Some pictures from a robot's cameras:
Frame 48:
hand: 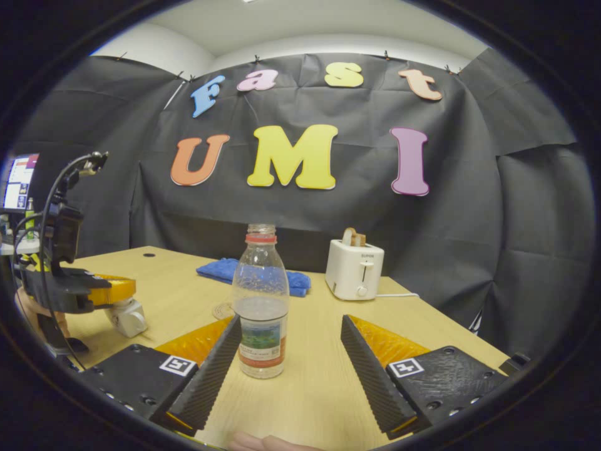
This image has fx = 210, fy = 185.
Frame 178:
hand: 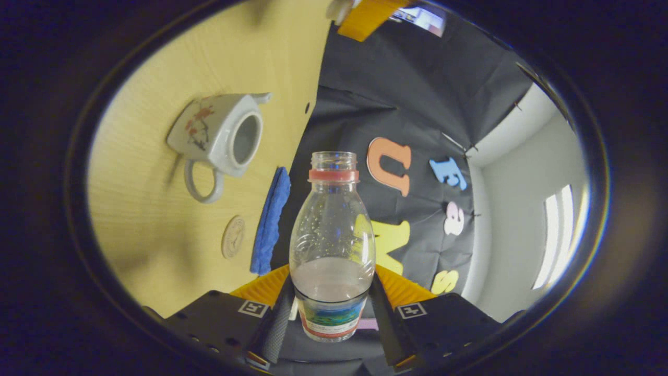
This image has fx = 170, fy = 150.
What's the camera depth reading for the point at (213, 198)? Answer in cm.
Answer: Roughly 9 centimeters.
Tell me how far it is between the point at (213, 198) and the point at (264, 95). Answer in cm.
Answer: Roughly 10 centimeters.
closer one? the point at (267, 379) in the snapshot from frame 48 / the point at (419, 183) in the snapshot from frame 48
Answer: The point at (267, 379) in the snapshot from frame 48.
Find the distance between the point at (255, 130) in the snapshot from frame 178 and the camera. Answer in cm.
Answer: Roughly 12 centimeters.
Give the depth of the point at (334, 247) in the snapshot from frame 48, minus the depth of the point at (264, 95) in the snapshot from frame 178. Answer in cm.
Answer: 50 centimeters.
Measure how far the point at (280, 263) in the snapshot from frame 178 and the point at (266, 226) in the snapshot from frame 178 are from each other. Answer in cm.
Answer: Roughly 31 centimeters.
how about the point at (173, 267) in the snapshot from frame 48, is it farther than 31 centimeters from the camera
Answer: Yes.
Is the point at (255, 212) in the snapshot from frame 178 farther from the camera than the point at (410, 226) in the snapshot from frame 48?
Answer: No.
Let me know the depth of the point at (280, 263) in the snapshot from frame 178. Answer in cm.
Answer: Roughly 62 centimeters.
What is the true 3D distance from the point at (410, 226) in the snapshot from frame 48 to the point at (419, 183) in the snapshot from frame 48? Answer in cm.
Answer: Roughly 18 centimeters.
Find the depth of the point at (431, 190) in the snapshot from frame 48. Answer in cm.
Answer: Roughly 61 centimeters.
